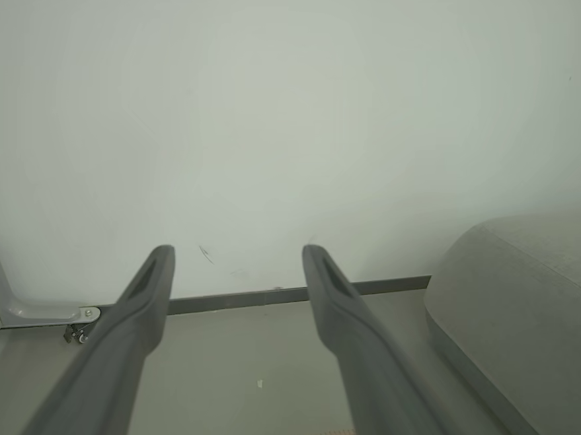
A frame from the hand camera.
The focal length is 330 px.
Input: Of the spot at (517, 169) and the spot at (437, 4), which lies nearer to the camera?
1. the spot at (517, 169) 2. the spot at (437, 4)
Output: 2
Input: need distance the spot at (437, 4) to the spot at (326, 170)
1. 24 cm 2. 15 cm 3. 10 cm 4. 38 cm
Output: 4
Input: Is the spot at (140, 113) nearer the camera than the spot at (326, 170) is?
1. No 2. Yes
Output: 2
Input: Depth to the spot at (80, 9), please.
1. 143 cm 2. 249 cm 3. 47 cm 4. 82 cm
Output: 3
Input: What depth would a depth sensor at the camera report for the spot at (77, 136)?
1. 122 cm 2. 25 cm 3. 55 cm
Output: 3
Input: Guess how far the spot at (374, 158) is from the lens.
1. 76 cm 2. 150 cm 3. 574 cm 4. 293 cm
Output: 1
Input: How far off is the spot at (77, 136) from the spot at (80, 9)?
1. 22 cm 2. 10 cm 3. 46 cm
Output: 1
